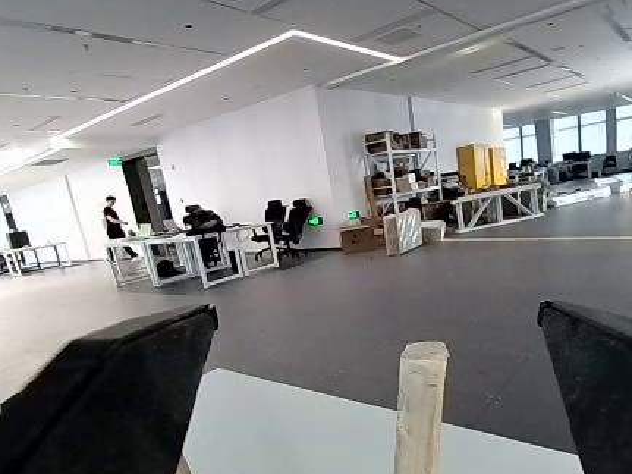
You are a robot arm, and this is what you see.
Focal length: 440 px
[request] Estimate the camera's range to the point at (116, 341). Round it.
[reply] The distance from the camera to the point at (116, 341) is 7 cm.
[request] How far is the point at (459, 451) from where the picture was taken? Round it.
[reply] Along the camera's viewing axis, the point at (459, 451) is 42 cm out.
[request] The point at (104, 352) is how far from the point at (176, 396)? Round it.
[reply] The estimated distance from the point at (104, 352) to the point at (176, 396) is 2 cm.
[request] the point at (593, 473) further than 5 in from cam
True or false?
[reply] False.
